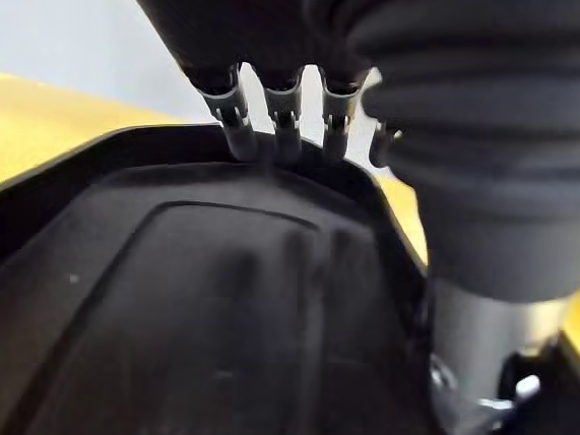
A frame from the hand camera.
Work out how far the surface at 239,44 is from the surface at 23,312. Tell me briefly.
Best guess: 153mm.
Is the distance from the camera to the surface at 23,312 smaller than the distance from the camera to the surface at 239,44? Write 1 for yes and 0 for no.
0
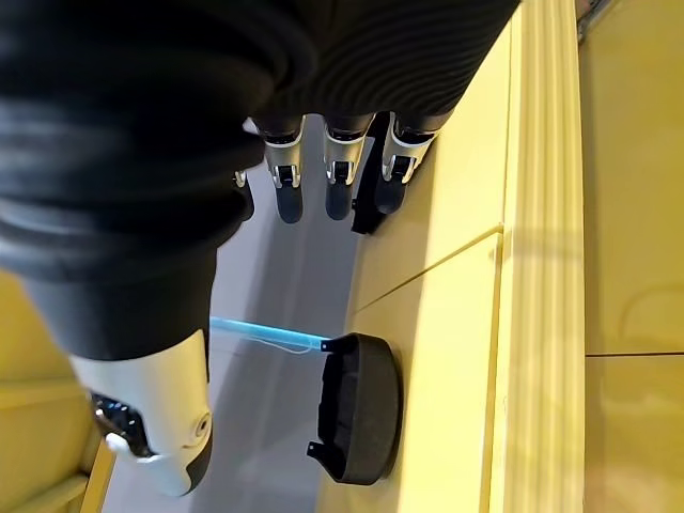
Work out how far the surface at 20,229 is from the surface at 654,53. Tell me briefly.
Best guess: 552mm.
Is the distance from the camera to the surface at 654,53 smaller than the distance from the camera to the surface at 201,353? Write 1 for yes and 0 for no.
0
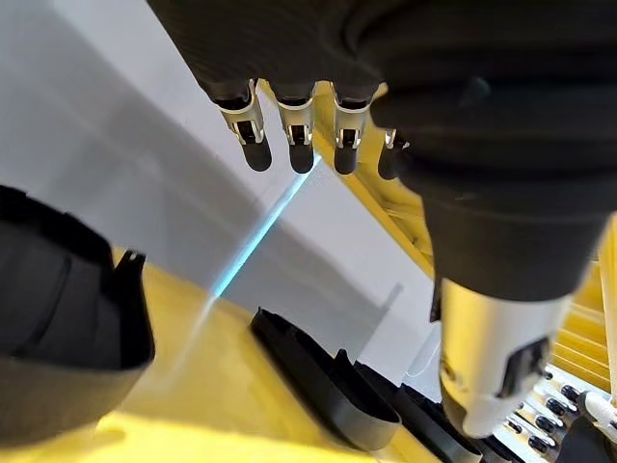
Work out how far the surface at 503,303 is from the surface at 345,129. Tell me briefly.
Best guess: 145mm.
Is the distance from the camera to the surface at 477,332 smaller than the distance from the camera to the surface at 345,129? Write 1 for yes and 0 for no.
1
